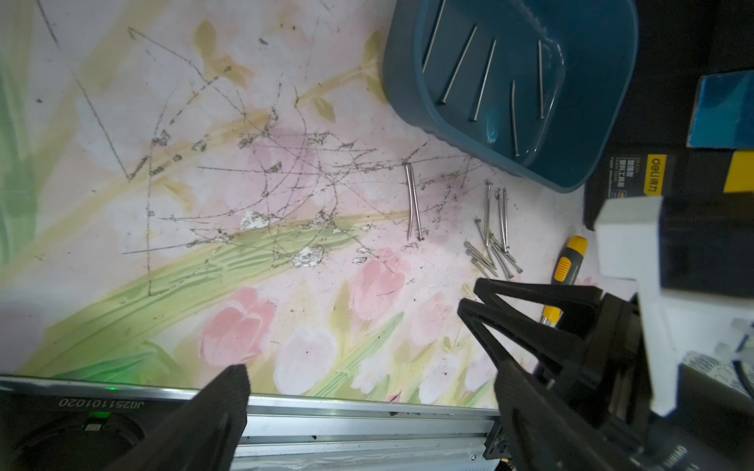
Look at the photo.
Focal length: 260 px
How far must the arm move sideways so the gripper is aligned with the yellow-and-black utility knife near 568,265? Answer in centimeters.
I'd say 29.3 centimeters right.
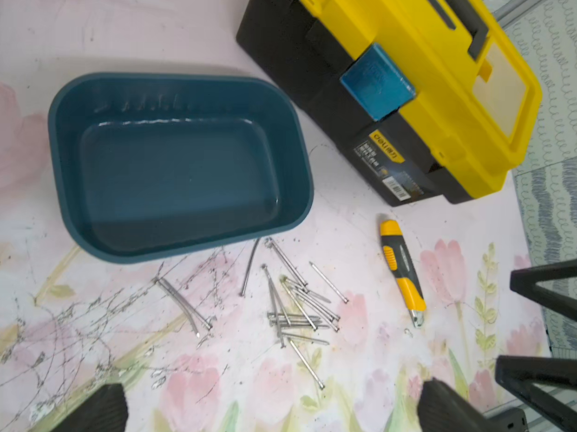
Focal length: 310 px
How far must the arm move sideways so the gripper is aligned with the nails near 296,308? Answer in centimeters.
I'd say 3.1 centimeters right.
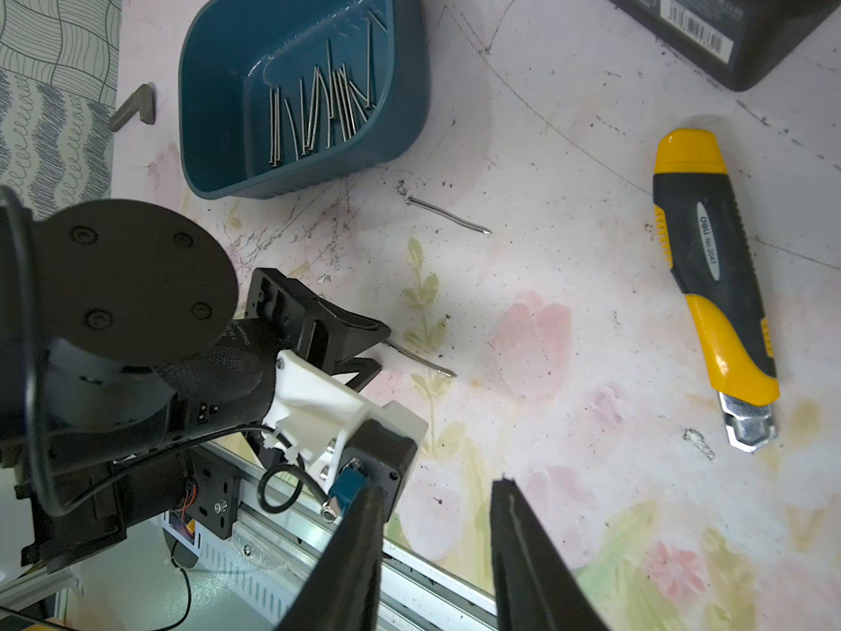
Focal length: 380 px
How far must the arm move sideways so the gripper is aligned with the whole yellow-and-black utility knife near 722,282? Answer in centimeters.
I'd say 14.3 centimeters right.
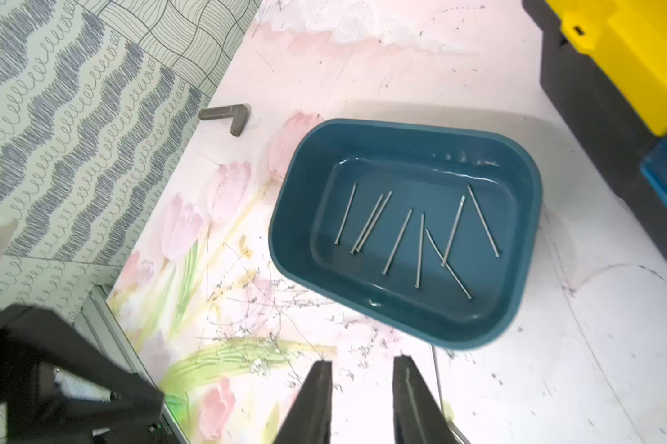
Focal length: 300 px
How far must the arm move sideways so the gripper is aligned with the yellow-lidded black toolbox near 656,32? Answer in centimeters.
I'd say 13.3 centimeters right.
